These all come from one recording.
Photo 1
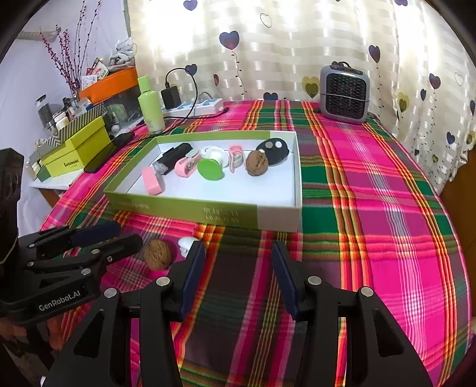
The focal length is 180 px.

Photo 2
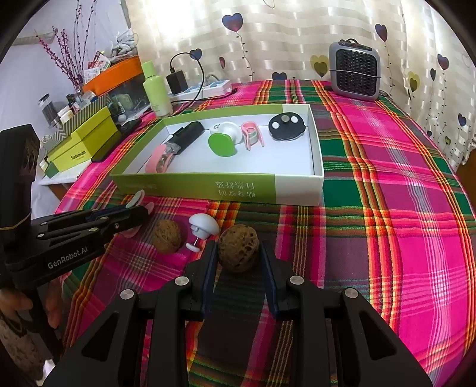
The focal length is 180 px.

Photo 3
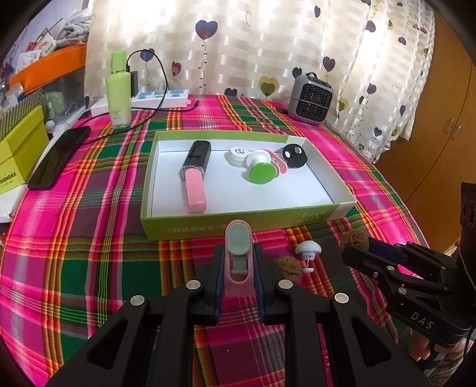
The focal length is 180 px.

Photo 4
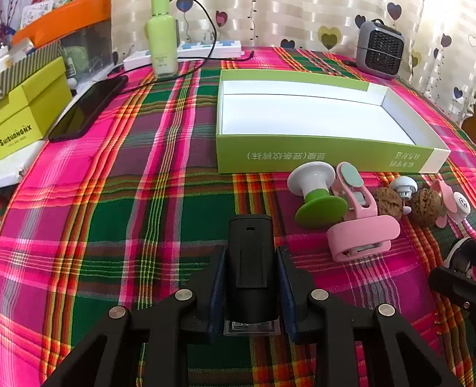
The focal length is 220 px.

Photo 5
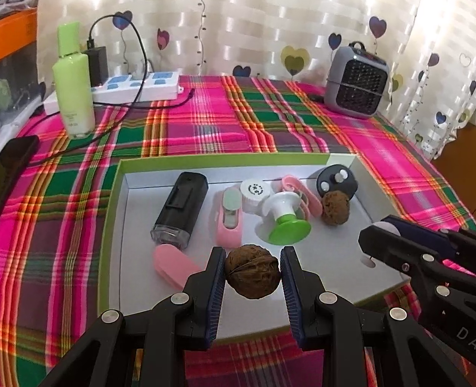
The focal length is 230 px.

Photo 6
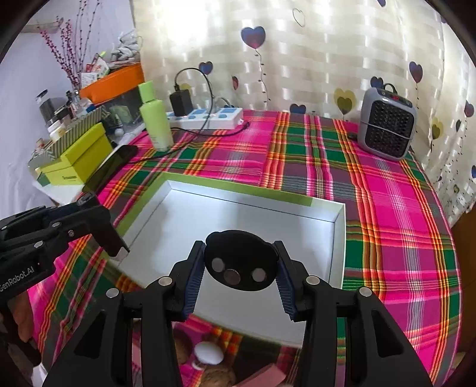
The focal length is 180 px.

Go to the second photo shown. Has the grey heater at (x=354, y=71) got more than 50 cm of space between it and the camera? no
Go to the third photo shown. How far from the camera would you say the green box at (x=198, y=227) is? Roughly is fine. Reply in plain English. 15 cm, roughly.
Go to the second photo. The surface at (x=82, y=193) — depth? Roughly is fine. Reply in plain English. The depth is 26 cm.
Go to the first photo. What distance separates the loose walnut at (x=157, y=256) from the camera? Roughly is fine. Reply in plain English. Close to 14 cm.
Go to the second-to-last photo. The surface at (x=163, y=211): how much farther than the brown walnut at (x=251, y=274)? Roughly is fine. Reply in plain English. 7 cm behind.
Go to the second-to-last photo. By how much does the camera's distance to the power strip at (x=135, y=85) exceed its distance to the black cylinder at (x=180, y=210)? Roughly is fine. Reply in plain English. by 15 cm
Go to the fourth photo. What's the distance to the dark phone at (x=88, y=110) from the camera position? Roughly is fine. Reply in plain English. I'd say 24 cm.
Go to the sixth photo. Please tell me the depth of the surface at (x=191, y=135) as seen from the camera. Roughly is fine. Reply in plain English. About 39 cm from the camera.
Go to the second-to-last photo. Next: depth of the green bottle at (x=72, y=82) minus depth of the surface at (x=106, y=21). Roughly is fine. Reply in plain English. That's about -13 cm.
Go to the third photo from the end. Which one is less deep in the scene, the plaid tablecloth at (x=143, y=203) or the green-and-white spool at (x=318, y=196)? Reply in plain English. The green-and-white spool is closest.
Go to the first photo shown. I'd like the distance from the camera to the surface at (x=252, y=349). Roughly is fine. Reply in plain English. The camera is 10 cm from the surface at (x=252, y=349).
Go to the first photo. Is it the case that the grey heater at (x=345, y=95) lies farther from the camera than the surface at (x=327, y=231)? yes
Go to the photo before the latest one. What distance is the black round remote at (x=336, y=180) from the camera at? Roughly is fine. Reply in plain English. About 22 cm from the camera.
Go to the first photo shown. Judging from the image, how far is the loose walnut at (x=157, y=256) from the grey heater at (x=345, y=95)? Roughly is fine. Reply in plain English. Close to 44 cm.
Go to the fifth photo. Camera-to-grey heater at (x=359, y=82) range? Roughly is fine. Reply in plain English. Approximately 34 cm.
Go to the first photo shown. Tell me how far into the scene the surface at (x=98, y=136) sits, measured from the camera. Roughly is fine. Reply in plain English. That's 40 cm.
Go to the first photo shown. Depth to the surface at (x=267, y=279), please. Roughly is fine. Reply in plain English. I'd estimate 14 cm.
